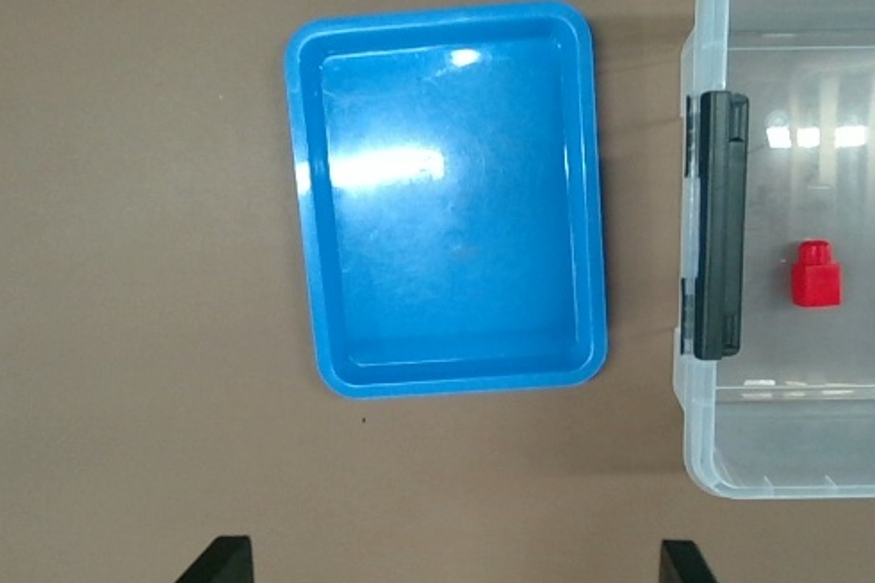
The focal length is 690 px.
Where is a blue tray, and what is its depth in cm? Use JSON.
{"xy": [449, 197], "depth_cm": 63.0}
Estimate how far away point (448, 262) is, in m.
0.639
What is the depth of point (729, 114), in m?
0.450
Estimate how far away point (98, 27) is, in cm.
61.2
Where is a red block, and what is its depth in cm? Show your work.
Pixel: (813, 275)
Endpoints: (816, 241), (816, 307)
Span in the image = 307 - 241 = 66 px
Physical span ≈ 5.8 cm
Depth = focal length × physical span / span in the image = 690 × 5.8 / 66 = 60.6 cm
